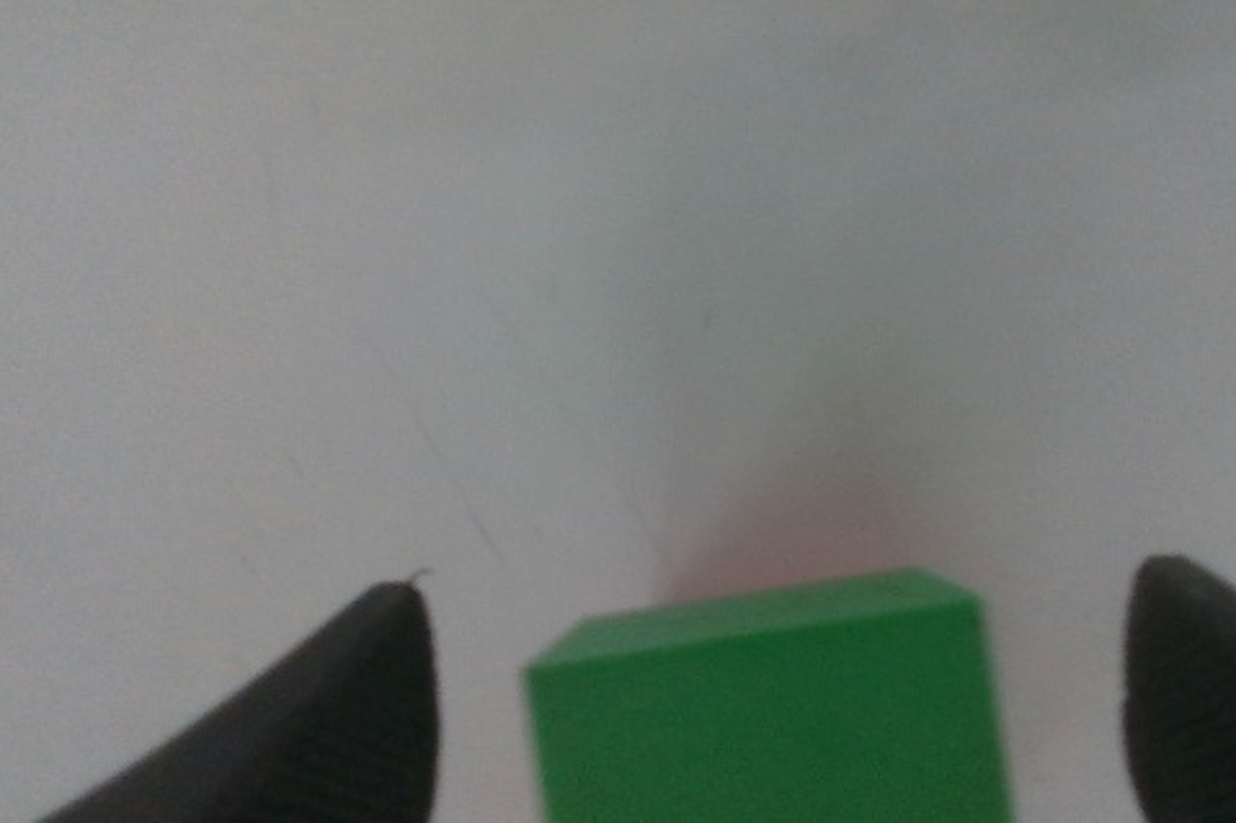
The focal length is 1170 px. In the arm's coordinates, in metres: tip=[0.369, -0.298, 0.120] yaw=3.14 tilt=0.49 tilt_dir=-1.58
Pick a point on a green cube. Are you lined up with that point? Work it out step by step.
Green cube: pixel (762, 721)
Spot straight below the gripper: (789, 644)
Error right in the picture ≈ -0.003 m
Error up in the picture ≈ -0.007 m
Picture right, in the arm's axes = (cos(yaw), sin(yaw)) = (cos(3.14), sin(3.14)) = (-1.000, 0.002)
Picture up, in the arm's axes = (-sin(yaw), cos(yaw)) = (-0.002, -1.000)
Move = error right * picture right + error up * picture up = -0.003 * (-1.000, 0.002) + (-0.007) * (-0.002, -1.000) = (0.003, 0.007) m
Goal = tip + move = (0.369, -0.298) + (0.003, 0.007) = (0.372, -0.291) m
Distance to move = sqrt(0.003^2 + 0.007^2) = 0.008 m
Lined up (within 0.02 m)? 0.008 < 0.02, so yes
